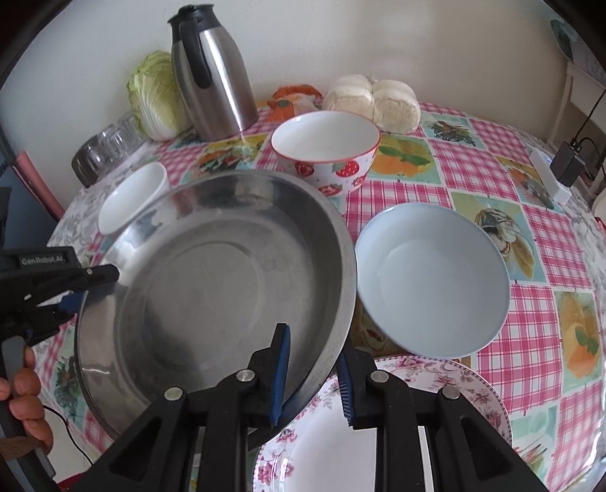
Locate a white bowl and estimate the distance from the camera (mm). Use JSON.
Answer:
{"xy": [128, 197], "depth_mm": 264}

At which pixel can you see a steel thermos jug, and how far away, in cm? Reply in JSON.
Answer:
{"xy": [213, 73], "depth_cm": 28.8}

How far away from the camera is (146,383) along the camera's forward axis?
127 mm

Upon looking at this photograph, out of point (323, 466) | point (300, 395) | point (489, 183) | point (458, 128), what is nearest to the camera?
point (300, 395)

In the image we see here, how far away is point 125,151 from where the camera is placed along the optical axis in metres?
0.428

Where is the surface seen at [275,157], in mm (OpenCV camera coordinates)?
(-38, -123, 314)

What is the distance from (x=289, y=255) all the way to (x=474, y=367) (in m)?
0.175

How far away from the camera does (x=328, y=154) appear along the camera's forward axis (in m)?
0.278

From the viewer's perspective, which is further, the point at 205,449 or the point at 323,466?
the point at 323,466

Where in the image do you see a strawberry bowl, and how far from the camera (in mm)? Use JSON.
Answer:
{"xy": [326, 150], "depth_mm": 280}

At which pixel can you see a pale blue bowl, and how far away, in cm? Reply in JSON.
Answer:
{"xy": [431, 277], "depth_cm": 16.0}

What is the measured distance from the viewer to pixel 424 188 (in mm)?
248

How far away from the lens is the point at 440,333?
0.429 feet

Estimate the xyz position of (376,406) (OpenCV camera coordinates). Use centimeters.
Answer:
(2.4, 5.2, 6.2)

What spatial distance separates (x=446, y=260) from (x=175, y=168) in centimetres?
40.7

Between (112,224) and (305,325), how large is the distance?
0.905 feet

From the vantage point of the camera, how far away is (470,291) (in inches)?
5.51

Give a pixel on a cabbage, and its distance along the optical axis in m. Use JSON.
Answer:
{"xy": [155, 96], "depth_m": 0.331}

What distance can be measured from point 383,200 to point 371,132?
0.076 metres

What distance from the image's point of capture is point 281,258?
0.570 feet

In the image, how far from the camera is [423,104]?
397mm

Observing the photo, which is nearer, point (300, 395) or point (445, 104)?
point (300, 395)

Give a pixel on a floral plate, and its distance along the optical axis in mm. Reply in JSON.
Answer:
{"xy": [341, 454], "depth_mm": 112}
